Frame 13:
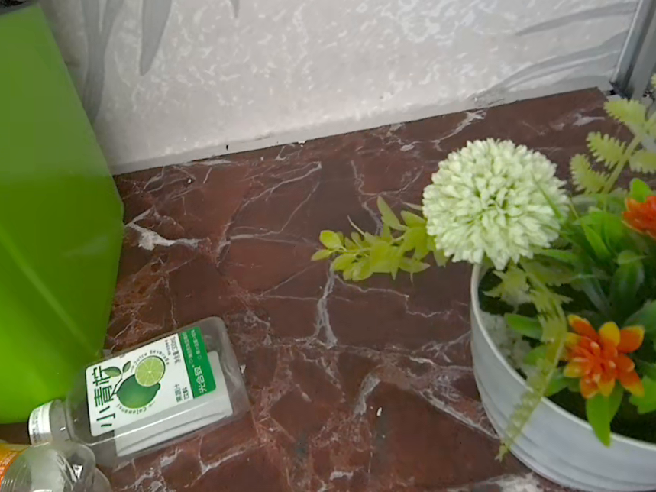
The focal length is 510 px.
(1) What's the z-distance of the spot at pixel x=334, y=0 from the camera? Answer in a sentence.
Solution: I'd say 49.5 centimeters.
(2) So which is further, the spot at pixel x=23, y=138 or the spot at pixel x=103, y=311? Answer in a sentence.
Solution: The more distant is the spot at pixel x=103, y=311.
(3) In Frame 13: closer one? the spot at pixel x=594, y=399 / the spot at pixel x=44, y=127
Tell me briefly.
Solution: the spot at pixel x=594, y=399
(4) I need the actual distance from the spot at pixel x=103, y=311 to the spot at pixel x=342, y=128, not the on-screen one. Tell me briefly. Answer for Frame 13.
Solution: roughly 30.4 centimeters
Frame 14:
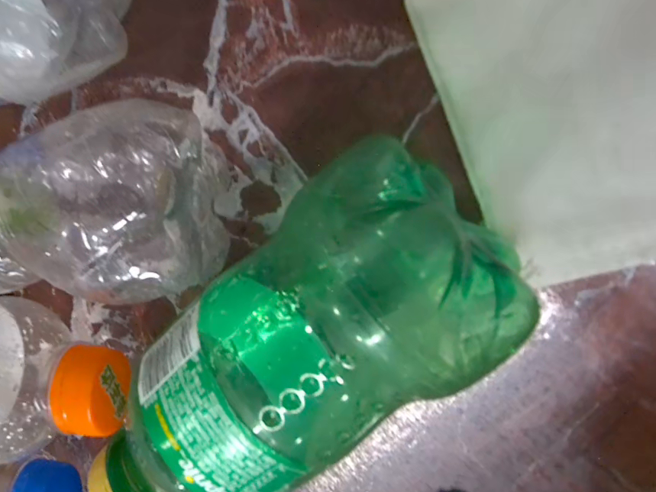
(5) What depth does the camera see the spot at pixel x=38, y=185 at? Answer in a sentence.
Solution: It's about 13.6 centimeters away.
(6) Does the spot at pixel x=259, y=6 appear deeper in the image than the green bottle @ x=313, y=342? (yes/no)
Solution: Yes.
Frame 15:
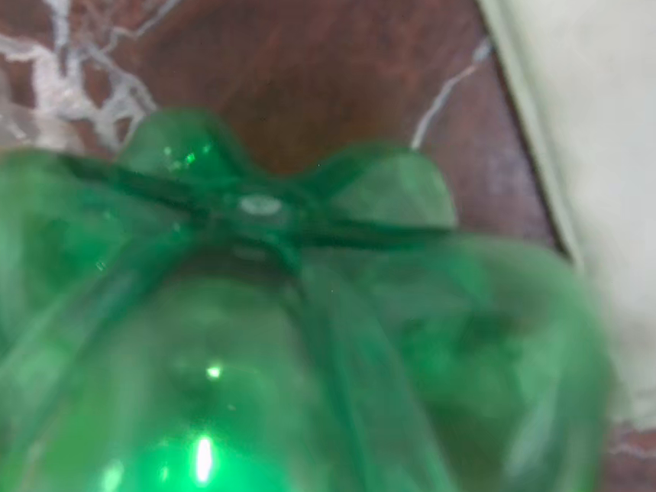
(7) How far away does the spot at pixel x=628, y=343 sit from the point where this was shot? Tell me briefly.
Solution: Roughly 8.9 centimeters from the viewpoint.
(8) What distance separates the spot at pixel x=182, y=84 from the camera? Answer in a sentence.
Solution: The spot at pixel x=182, y=84 sits about 8.7 centimeters away.
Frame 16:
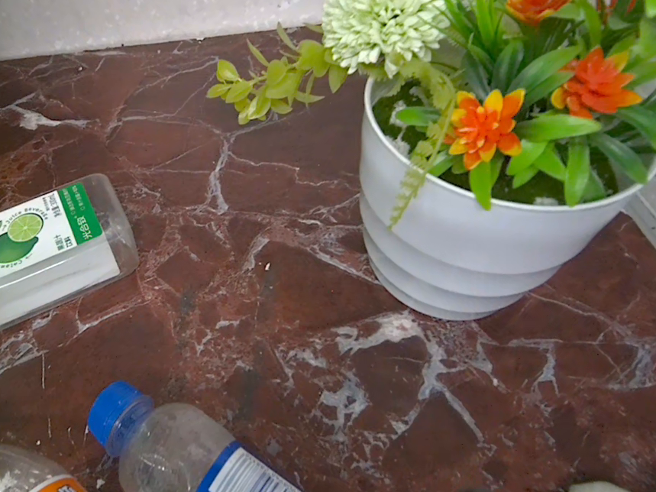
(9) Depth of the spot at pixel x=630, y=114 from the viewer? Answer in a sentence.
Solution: It's 24.0 centimeters away.
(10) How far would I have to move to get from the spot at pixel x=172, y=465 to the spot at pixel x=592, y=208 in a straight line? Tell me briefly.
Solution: Estimated: 20.2 centimeters.
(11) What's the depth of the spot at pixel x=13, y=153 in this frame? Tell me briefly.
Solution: Roughly 38.3 centimeters from the viewpoint.
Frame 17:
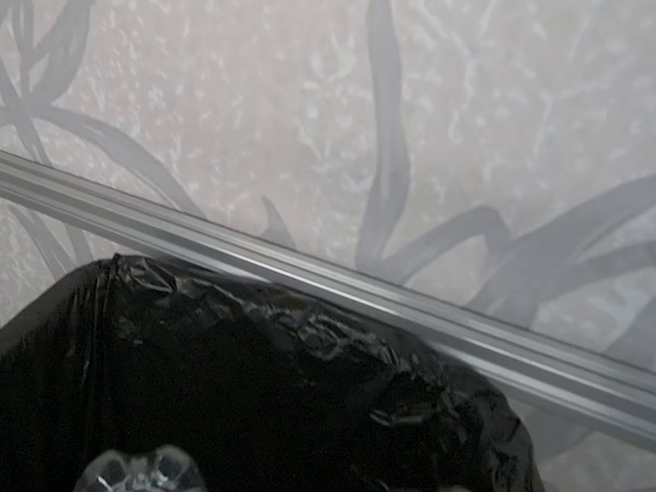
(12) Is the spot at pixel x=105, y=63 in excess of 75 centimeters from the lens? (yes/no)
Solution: No.
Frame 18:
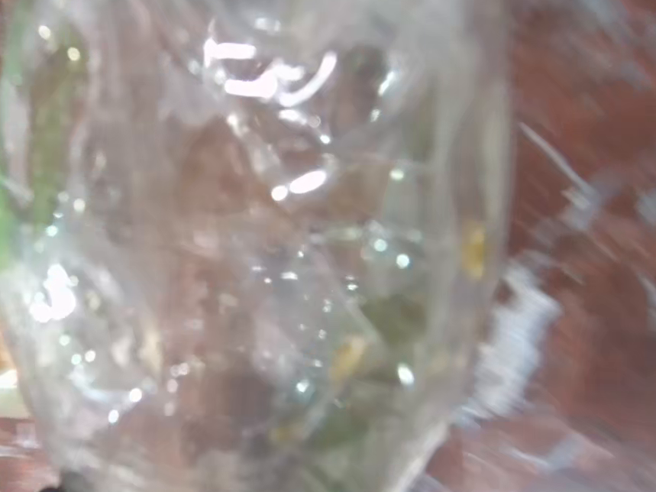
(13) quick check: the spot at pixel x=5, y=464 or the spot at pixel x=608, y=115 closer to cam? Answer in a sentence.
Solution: The closer one is the spot at pixel x=608, y=115.
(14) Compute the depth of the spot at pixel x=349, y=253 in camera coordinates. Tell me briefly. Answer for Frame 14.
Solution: Estimated at 12.9 centimeters.
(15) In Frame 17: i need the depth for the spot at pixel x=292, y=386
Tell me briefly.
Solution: 36.9 centimeters from the camera.
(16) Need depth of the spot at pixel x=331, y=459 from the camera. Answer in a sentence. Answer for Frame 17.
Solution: I'd say 38.4 centimeters.
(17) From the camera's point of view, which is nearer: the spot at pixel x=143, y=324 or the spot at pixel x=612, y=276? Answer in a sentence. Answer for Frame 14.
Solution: It looks like the spot at pixel x=612, y=276 is nearer.
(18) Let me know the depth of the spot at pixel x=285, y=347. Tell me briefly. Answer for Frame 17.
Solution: Looks like 35.8 centimeters.
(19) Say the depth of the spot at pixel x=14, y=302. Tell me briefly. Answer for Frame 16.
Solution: 27.8 centimeters, roughly.
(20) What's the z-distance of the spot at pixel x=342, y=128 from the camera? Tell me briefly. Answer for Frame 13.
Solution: Depth: 56.5 centimeters.
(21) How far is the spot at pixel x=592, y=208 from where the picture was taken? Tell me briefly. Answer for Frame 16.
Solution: Depth: 24.8 centimeters.
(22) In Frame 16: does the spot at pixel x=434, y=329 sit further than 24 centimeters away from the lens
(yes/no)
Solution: Yes.
